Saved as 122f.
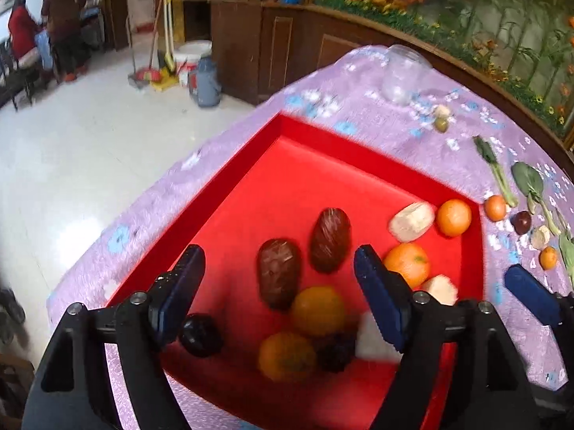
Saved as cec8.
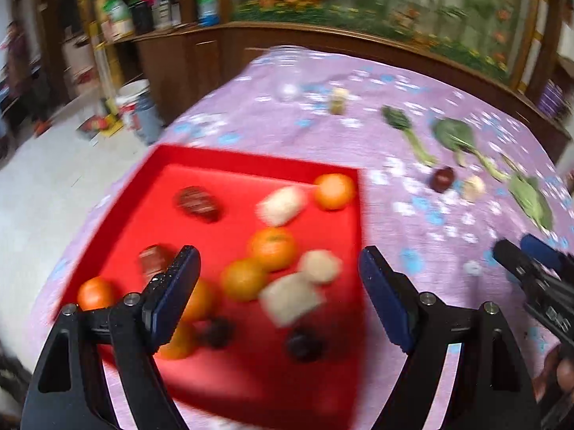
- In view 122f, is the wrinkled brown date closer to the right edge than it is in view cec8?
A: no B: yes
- B
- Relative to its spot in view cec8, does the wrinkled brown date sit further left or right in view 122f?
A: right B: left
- A
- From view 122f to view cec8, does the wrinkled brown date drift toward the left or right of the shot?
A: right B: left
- B
